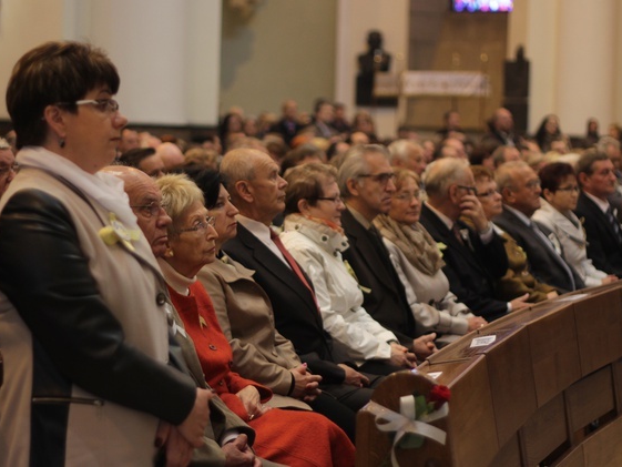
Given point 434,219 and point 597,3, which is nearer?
point 434,219

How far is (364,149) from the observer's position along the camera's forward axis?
5672mm

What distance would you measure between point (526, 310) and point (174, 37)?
7011mm

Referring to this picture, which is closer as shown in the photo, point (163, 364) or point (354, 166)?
point (163, 364)

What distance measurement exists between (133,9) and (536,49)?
9.59m

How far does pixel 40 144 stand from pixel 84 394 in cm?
57

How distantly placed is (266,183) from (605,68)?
13745mm

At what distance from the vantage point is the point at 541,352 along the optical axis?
3699 millimetres

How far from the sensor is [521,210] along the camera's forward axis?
6.85 meters

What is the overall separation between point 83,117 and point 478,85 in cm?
1633

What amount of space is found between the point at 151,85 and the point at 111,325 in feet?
27.7

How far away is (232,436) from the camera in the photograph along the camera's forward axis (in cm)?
303

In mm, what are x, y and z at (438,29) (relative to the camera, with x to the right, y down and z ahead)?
(2441, -3906, 21171)

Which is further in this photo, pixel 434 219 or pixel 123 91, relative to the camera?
pixel 123 91

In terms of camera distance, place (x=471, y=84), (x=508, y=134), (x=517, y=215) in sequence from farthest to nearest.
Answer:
1. (x=471, y=84)
2. (x=508, y=134)
3. (x=517, y=215)

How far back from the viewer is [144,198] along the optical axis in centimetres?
313

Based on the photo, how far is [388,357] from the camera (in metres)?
4.75

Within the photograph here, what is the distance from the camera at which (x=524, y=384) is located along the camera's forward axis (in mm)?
3466

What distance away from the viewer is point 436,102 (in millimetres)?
19405

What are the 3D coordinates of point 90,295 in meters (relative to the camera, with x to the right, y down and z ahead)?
(-0.47, 0.13, 2.33)

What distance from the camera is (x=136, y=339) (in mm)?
2463

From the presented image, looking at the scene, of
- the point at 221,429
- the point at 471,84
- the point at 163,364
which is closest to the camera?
the point at 163,364

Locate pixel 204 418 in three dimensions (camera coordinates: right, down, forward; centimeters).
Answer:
(-24, 42, 249)
